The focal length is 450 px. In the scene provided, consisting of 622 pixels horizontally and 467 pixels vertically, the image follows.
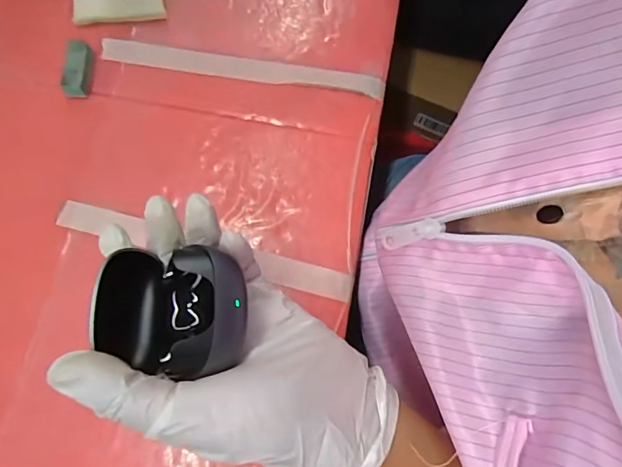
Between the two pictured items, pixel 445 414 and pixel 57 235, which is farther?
pixel 57 235

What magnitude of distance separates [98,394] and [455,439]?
0.142 m

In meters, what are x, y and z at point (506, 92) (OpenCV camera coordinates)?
(0.084, -0.061, 0.193)

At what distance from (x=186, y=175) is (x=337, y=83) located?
0.451ft

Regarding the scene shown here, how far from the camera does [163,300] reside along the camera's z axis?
0.645 ft

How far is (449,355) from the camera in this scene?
0.200m

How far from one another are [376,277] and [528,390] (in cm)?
16.8

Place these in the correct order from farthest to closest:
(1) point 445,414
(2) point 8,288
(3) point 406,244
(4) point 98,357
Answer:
(2) point 8,288, (3) point 406,244, (1) point 445,414, (4) point 98,357

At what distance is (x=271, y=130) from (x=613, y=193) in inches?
8.90

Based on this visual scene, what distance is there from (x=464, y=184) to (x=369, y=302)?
15.5cm

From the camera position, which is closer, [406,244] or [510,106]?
[510,106]

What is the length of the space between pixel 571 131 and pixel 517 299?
76mm

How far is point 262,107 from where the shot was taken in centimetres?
34.4

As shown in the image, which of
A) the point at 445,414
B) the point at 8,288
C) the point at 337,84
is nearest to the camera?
the point at 445,414

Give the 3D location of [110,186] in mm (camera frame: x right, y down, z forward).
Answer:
(-144, -33, 323)

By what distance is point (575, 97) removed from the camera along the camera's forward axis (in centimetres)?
19.0

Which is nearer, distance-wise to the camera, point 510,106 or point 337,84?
point 510,106

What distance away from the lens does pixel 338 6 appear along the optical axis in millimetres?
374

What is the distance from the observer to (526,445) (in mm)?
168

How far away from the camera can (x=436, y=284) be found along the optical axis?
0.215m

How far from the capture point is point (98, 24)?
0.355m

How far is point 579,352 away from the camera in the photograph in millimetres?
167

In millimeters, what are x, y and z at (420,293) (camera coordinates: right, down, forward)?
(53, 29, 215)
